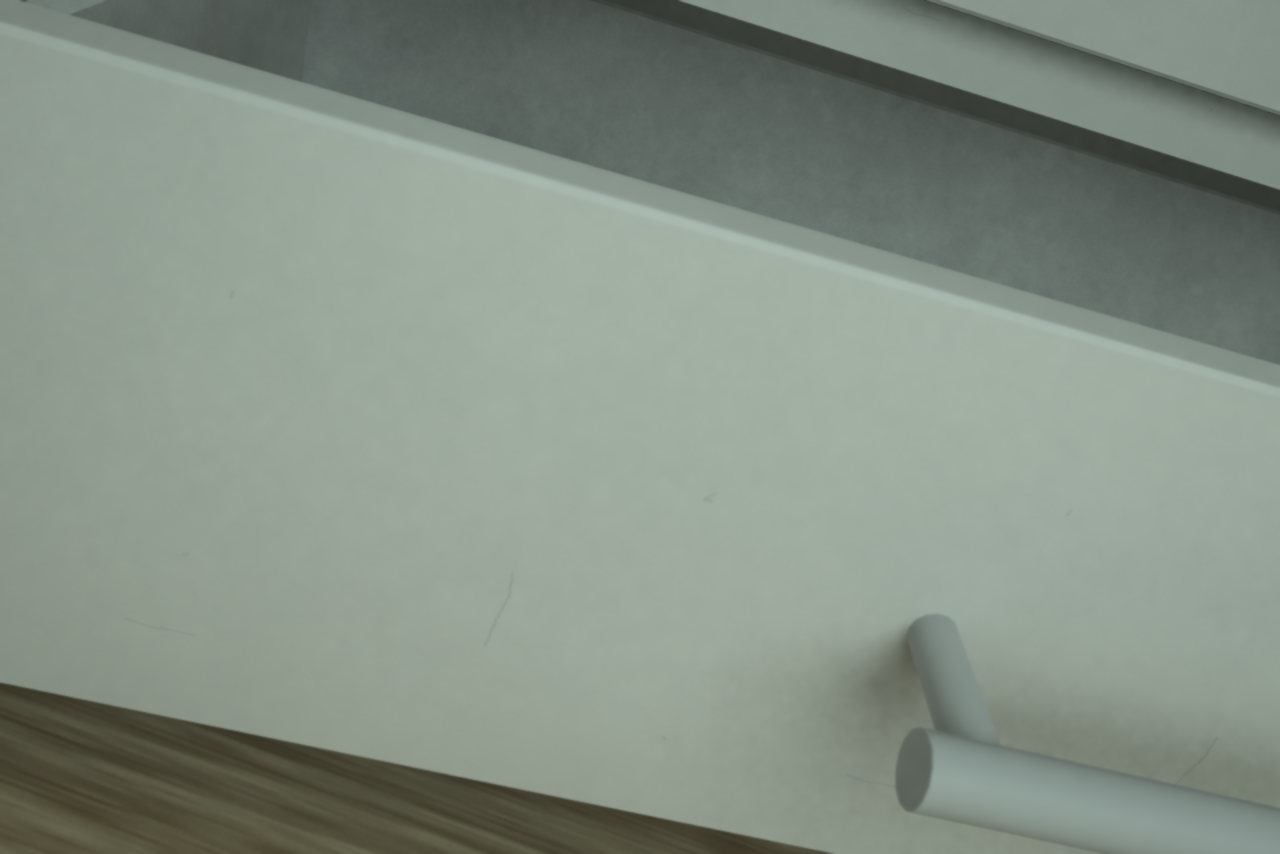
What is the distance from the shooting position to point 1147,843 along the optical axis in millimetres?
142

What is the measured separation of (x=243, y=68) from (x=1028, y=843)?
7.10 inches

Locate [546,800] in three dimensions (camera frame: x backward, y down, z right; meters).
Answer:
(-0.213, 0.074, -0.018)

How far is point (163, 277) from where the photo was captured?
0.459 feet

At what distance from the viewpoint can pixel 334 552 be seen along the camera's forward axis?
16.3 centimetres

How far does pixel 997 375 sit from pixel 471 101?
10.98 inches

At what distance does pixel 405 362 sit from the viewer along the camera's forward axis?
14.6 cm

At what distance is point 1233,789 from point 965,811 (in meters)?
0.08

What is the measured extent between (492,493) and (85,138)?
0.07 metres

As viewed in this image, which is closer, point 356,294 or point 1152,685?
point 356,294

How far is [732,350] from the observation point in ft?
0.47

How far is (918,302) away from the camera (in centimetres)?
14.1

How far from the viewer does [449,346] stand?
145 mm

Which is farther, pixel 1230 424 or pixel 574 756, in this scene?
pixel 574 756

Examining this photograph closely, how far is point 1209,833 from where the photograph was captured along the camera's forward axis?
0.14m

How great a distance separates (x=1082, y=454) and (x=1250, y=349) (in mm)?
329

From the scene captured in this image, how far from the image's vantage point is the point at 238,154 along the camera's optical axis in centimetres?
13.2

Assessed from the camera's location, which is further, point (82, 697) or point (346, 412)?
point (82, 697)

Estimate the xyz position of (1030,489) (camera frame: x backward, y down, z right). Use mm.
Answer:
(-156, 9, 57)

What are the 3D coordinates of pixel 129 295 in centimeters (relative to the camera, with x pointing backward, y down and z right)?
(-14.1, -1.7, -6.7)

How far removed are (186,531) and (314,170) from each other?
0.06 m
